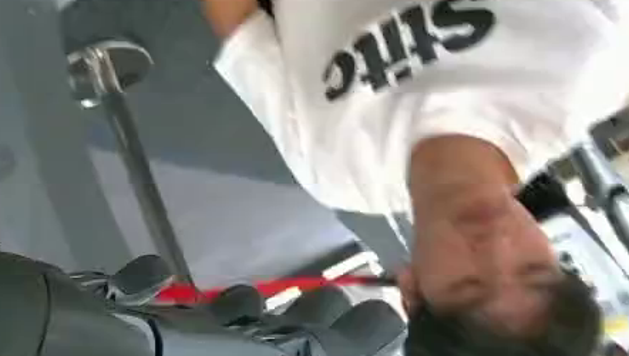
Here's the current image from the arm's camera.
**Is the camera more than 70in away from point column 555, row 34? (yes/no)**
No

**Need the closer of point column 622, row 272 and point column 521, row 9 to the camera.**
Point column 521, row 9

**Roughly how far is point column 323, row 86 from point column 558, row 224 in the actual scene? (in inches)**
47.8in

**For point column 558, row 224 and point column 323, row 86, whose distance to the camera is larger?**
Point column 558, row 224

